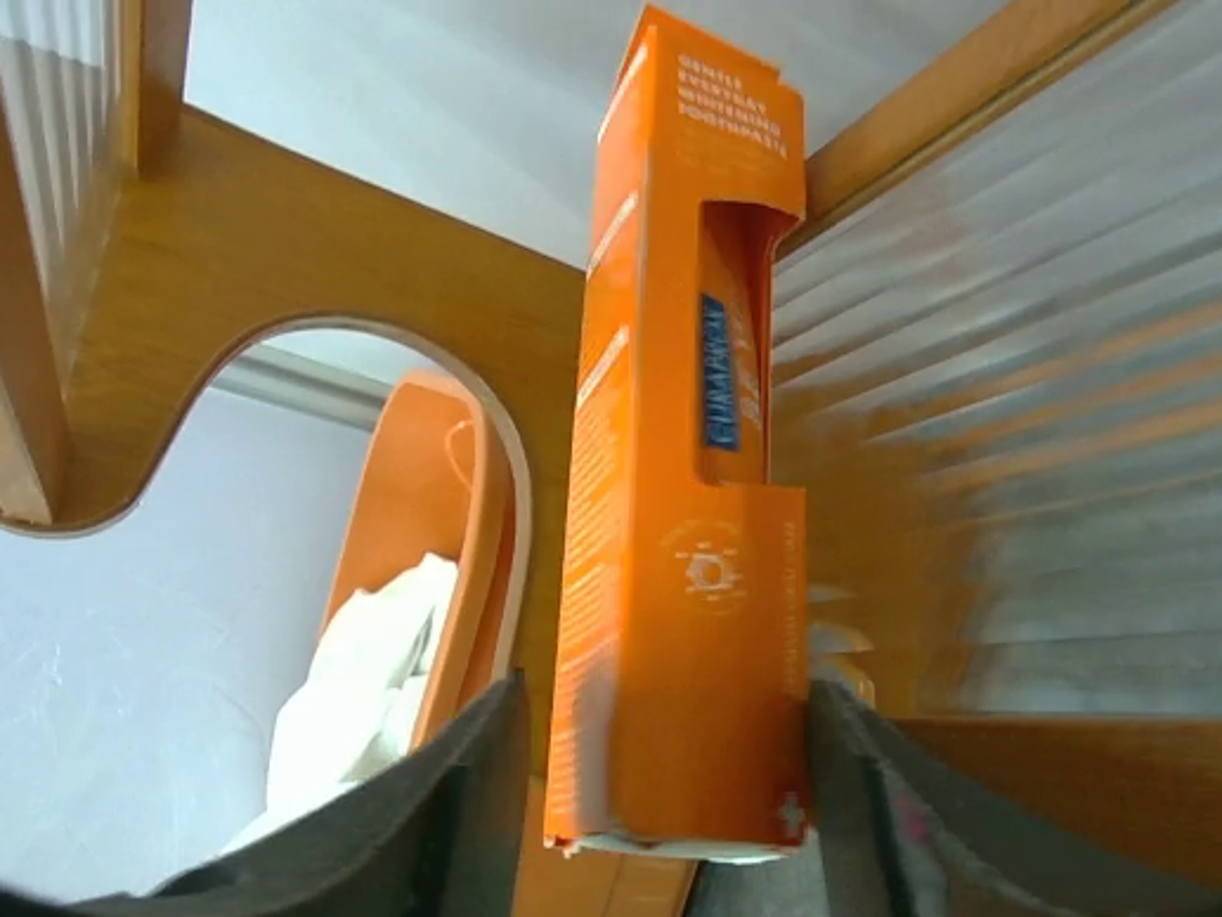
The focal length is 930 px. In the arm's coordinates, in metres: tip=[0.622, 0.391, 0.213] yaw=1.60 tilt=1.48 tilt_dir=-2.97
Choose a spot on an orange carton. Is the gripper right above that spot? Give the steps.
Orange carton: pixel (677, 757)
Spot straight below the gripper: (669, 698)
Error right in the picture ~ 0.005 m
Error up in the picture ~ -0.012 m
Picture right, in the arm's axes = (cos(yaw), sin(yaw)) = (cos(1.60), sin(1.60)) = (-0.029, 1.000)
Picture up, in the arm's axes = (-sin(yaw), cos(yaw)) = (-1.000, -0.029)
Move = error right * picture right + error up * picture up = 0.005 * (-0.029, 1.000) + (-0.012) * (-1.000, -0.029) = (0.012, 0.005) m
Target = tip + move = (0.622, 0.391) + (0.012, 0.005) = (0.634, 0.396) m
Distance to move = sqrt(0.012**2 + 0.005**2) = 0.013 m
Lined up (within 0.02 m)? 0.013 < 0.02, so yes
